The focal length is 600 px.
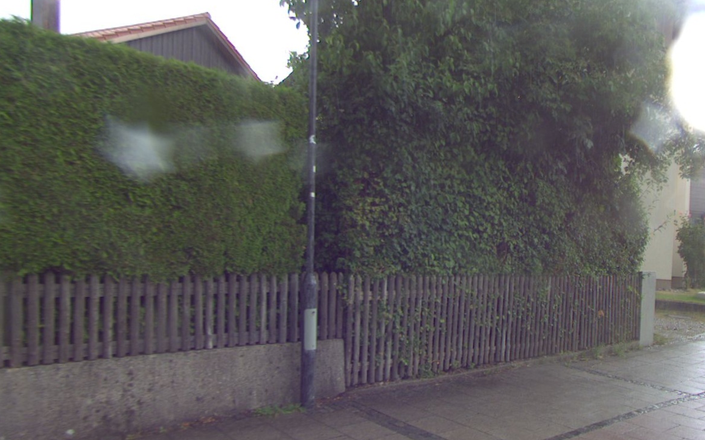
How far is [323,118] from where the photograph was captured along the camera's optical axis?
5.70 meters

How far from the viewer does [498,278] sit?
6.65 m

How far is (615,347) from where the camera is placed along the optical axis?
26.9 feet

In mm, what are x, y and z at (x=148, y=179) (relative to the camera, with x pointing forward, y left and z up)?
(4366, 1400, 260)

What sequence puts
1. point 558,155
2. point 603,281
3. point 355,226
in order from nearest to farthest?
point 355,226, point 558,155, point 603,281

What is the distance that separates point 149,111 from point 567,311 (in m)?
5.59

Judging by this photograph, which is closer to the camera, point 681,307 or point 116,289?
point 116,289

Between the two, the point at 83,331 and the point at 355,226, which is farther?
the point at 355,226

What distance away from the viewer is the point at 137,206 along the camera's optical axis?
14.3ft

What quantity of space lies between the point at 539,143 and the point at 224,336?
13.9 ft

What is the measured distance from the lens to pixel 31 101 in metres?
4.01

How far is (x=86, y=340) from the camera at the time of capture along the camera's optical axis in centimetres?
429

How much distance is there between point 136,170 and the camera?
14.2 ft

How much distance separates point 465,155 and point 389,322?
2.00 meters

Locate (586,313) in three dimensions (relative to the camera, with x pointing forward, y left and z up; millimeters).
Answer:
(7831, -3191, -1216)

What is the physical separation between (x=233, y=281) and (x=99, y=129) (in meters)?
1.41

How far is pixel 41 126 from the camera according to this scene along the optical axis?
4.03 m

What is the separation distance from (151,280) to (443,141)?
3.27m

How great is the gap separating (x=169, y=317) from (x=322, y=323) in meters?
1.32

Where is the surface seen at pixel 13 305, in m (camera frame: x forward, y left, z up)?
(4.01, 2.13, -0.53)

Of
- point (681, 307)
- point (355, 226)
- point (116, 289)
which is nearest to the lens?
point (116, 289)

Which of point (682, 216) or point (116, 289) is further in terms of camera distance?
point (682, 216)

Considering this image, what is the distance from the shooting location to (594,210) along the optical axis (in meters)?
8.01
